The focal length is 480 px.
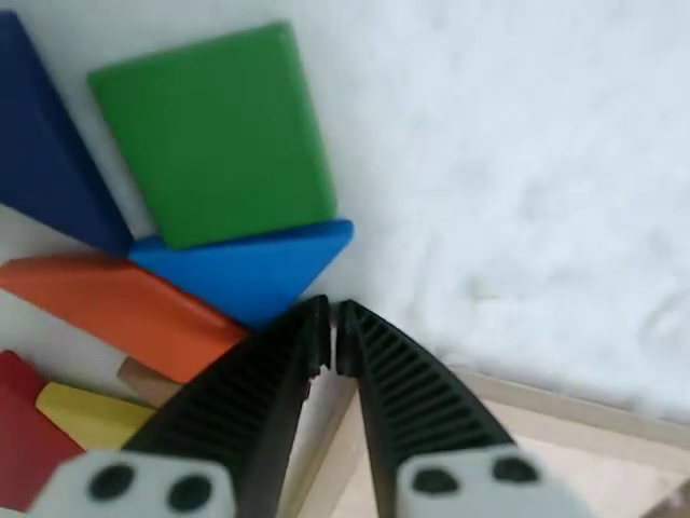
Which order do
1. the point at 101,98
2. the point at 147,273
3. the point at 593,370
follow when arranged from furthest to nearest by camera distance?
the point at 593,370, the point at 147,273, the point at 101,98

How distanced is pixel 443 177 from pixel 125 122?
0.061 m

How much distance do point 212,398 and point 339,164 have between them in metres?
0.052

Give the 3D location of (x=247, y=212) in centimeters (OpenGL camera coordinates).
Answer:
(-2.2, 0.9, -9.6)

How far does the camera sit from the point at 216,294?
11.0 centimetres

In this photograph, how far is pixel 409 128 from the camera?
95 millimetres

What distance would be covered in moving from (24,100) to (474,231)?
91 millimetres

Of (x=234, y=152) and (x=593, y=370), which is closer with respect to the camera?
(x=234, y=152)

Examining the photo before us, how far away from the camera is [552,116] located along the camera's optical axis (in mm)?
92

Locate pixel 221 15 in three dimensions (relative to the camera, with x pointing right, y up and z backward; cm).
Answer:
(-2.4, 4.3, -8.5)

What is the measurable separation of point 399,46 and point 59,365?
12.2 centimetres

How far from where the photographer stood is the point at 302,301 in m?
0.118

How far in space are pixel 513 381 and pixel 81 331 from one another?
0.115m

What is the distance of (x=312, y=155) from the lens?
9.0 cm

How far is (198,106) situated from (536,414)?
0.109 m

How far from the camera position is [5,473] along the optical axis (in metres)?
0.153

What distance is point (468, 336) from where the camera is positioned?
12.3cm

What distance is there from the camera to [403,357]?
0.104 m

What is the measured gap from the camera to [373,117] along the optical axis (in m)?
0.094

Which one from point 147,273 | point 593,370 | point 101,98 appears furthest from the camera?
point 593,370

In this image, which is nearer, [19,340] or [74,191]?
[74,191]

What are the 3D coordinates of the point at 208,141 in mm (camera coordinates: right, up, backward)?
(-27, 21, -89)

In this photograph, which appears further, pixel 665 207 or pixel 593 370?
pixel 593 370
